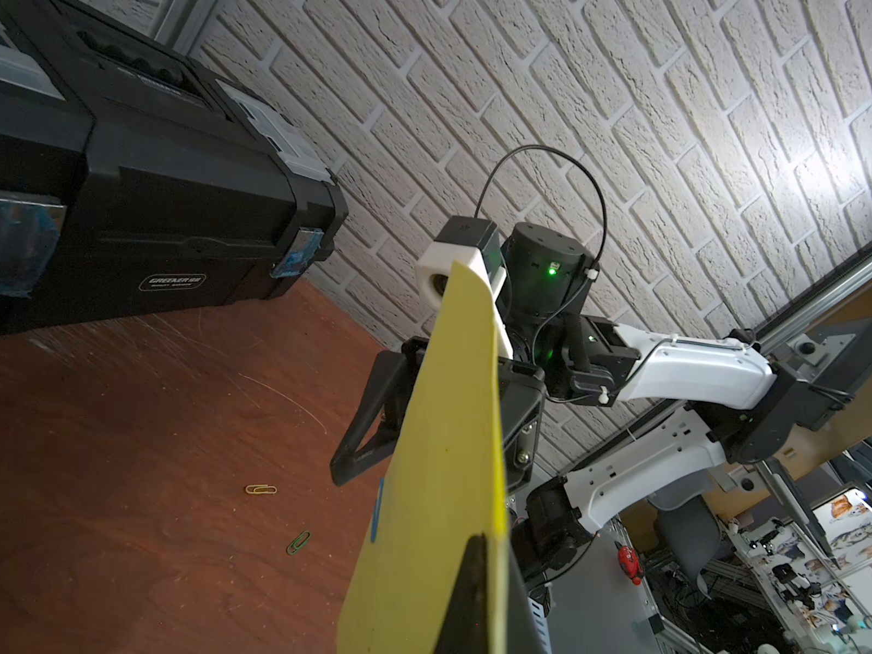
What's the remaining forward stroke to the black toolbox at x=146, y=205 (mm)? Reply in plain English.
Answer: The forward offset of the black toolbox at x=146, y=205 from the gripper's fingertips along the tool axis is 222 mm.
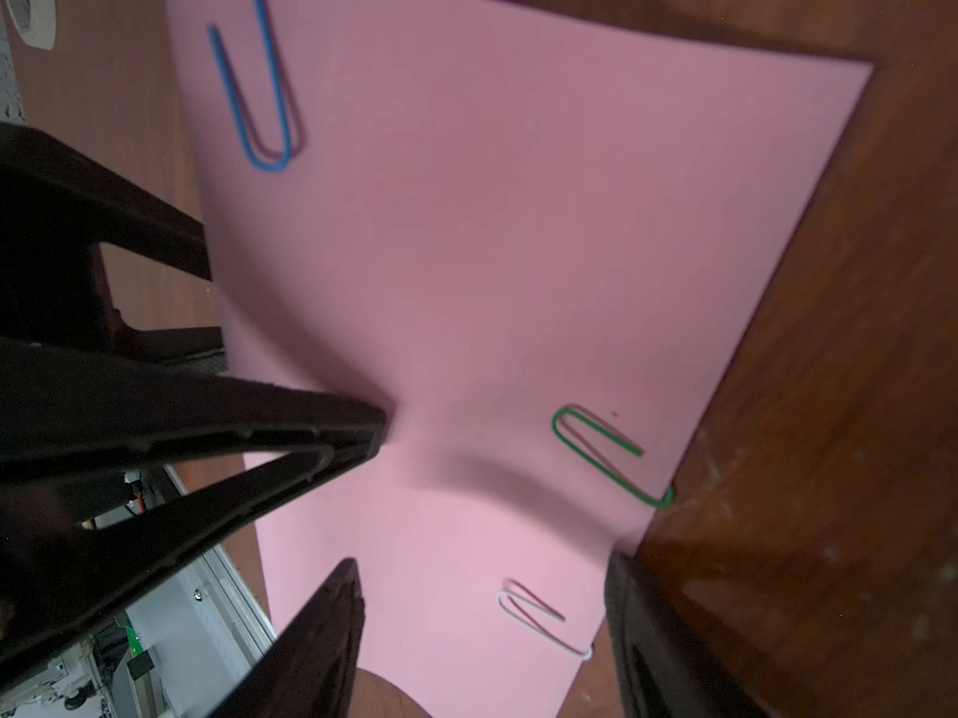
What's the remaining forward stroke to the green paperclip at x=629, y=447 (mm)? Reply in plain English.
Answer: The forward offset of the green paperclip at x=629, y=447 from the gripper's fingertips along the tool axis is 6 mm.
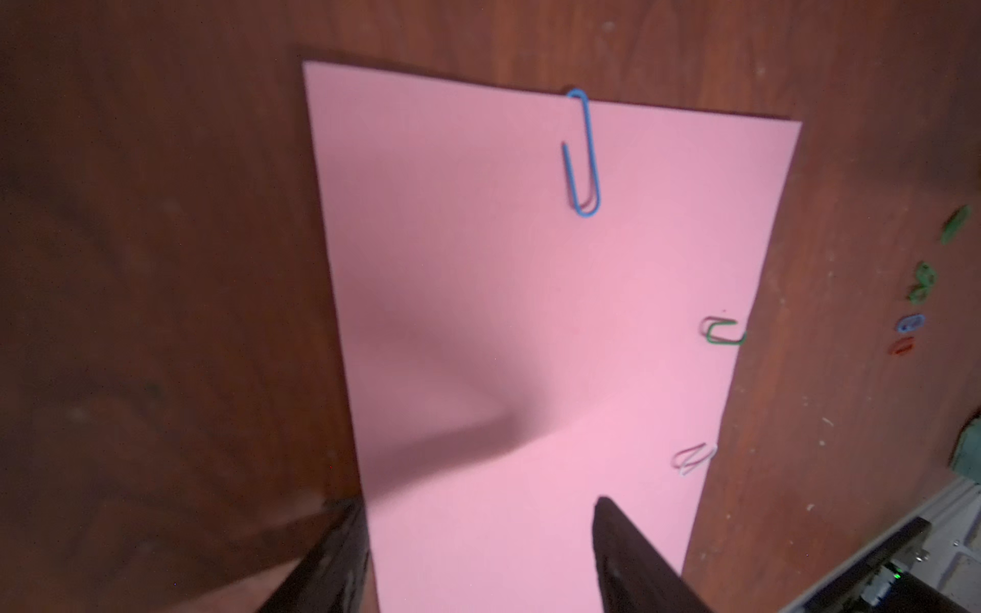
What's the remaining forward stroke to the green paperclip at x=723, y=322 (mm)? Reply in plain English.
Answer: The forward offset of the green paperclip at x=723, y=322 from the gripper's fingertips along the tool axis is 56 mm.
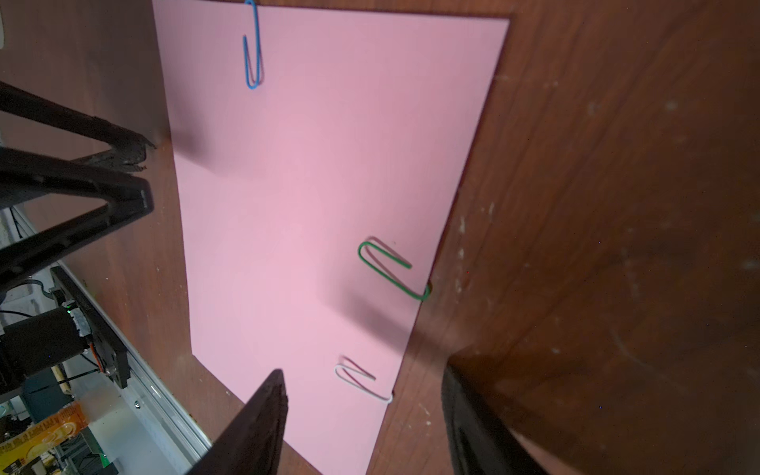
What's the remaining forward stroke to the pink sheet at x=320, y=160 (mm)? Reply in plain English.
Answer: The forward offset of the pink sheet at x=320, y=160 from the gripper's fingertips along the tool axis is 38 mm.
